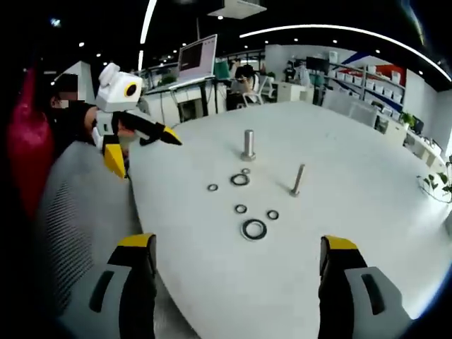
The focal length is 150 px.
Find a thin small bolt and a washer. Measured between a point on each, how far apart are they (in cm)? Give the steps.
Thin small bolt: pixel (248, 155), depth ≈ 32.3 cm
Washer: pixel (250, 222), depth ≈ 20.0 cm
Gap in the image plane ≈ 10.6 cm
Depth gap = 32.3 - 20.0 = 12.3 cm
Distance = √(gap in the image plane² + depth gap²) = √(10.6² + 12.3²) = 16.2 cm
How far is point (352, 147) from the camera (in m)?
0.380
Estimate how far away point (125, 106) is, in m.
0.181
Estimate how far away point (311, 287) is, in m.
0.115
